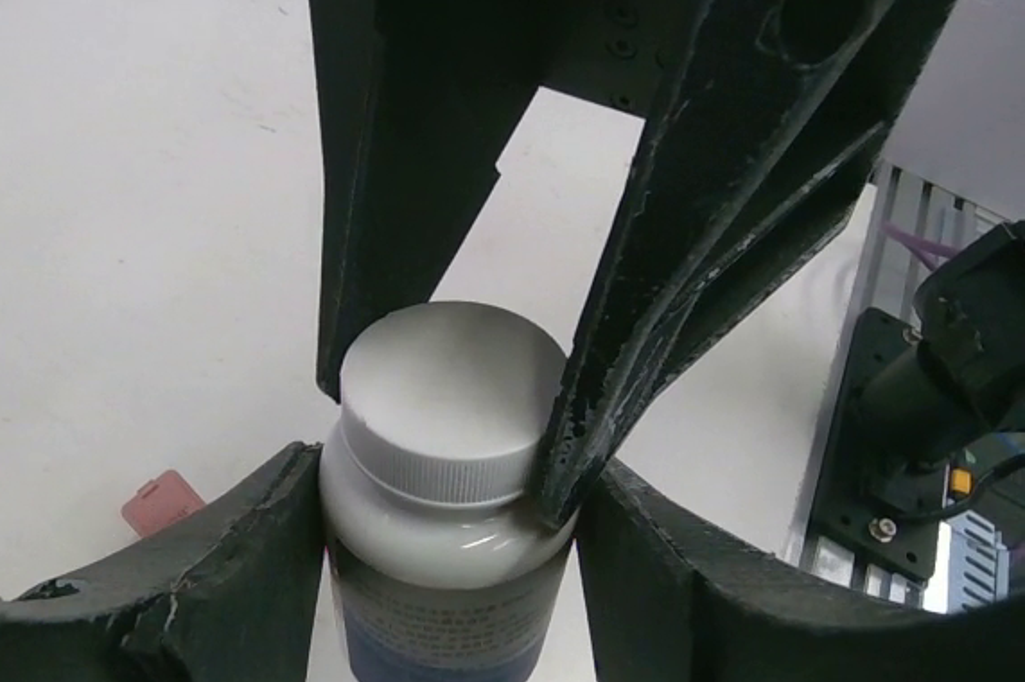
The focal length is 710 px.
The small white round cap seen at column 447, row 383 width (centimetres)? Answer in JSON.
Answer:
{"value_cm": 3.5}
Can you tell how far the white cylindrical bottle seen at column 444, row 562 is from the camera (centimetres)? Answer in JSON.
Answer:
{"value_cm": 11.6}
